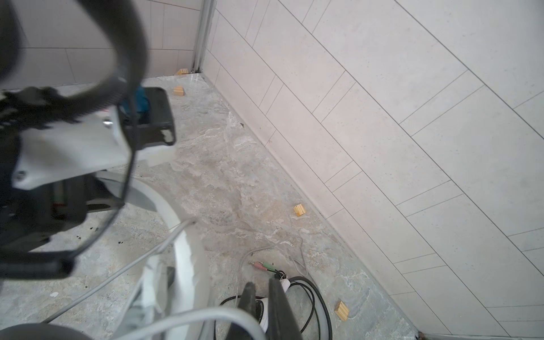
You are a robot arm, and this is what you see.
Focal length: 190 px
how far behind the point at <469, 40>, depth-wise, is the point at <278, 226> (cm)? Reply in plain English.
Seen from the camera, the point at <278, 226> lies further off than the point at <469, 40> by about 21.6 cm.
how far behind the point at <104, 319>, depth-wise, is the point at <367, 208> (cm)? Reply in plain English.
Seen from the camera, the point at <367, 208> lies further off than the point at <104, 319> by about 26.5 cm.
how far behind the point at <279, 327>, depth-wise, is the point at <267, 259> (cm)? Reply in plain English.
Seen from the camera, the point at <267, 259> lies further off than the point at <279, 327> by about 42.5 cm.
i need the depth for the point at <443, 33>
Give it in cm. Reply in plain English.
Seen from the camera, the point at <443, 33> lies at a depth of 35.1 cm.
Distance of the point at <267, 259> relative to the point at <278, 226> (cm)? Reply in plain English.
The estimated distance from the point at <267, 259> to the point at <278, 226> is 9.6 cm.
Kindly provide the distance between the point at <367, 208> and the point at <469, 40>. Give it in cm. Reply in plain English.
The actual distance between the point at <367, 208> and the point at <469, 40> is close to 39.4 cm.
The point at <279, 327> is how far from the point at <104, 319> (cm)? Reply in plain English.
The Euclidean distance from the point at <104, 319> to the point at <279, 327> measures 39.6 cm.
